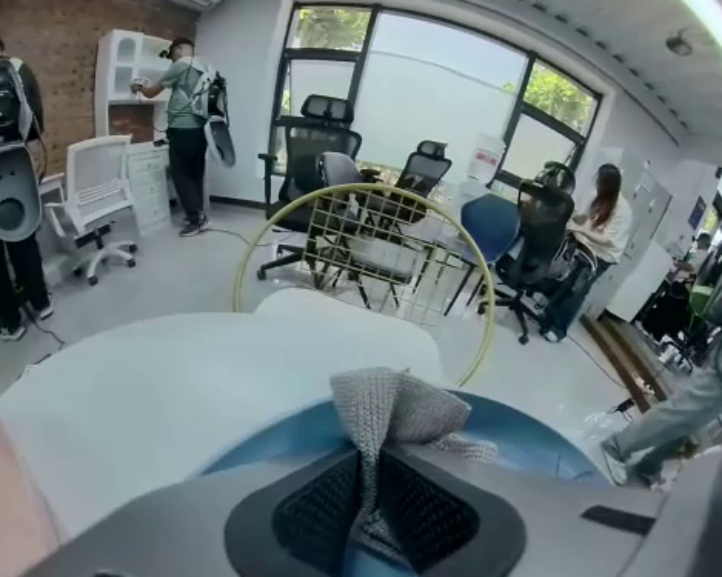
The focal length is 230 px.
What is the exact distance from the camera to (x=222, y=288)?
1.312 metres

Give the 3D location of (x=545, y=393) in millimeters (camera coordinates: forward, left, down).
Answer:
(1070, -1110, 588)

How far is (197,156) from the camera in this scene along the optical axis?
1.639m

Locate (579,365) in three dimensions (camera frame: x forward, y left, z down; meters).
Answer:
(1.374, -1.762, 0.551)

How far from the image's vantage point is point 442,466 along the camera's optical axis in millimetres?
65

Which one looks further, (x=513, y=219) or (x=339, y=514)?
(x=513, y=219)

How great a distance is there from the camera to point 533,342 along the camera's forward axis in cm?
149.0

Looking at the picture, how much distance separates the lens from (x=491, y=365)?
3.891 feet

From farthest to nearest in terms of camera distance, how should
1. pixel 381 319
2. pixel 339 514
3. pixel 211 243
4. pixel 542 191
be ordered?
pixel 211 243 > pixel 542 191 > pixel 381 319 > pixel 339 514

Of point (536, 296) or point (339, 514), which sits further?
point (536, 296)

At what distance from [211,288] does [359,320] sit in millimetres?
1184

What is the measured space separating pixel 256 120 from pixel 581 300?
359.6cm

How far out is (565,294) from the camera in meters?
1.383

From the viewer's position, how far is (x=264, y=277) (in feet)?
4.778

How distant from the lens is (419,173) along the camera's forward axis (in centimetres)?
212.8

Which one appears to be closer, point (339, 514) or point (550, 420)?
point (339, 514)

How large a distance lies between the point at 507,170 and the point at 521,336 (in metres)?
1.962

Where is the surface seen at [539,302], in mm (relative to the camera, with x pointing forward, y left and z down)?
(1450, -1299, 61)

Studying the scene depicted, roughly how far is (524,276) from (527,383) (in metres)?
0.705

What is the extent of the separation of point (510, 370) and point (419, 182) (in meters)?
1.780

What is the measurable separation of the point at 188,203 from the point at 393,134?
2.144 metres

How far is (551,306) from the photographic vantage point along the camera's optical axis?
5.144ft

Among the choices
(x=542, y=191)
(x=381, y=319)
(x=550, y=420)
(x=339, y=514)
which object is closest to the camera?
(x=339, y=514)
